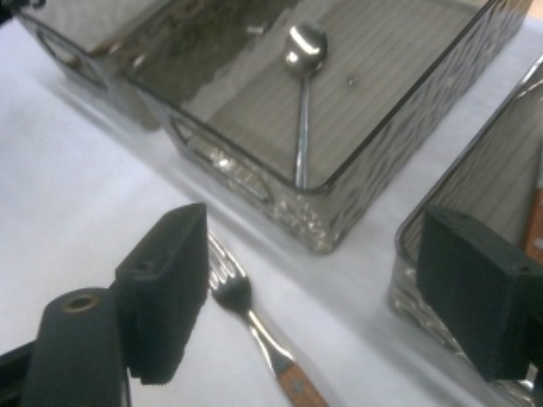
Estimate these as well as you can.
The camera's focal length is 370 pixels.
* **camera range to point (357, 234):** 9 inches
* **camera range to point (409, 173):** 9 inches
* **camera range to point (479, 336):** 3 inches
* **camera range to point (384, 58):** 12 inches
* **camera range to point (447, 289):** 3 inches
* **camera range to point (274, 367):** 8 inches
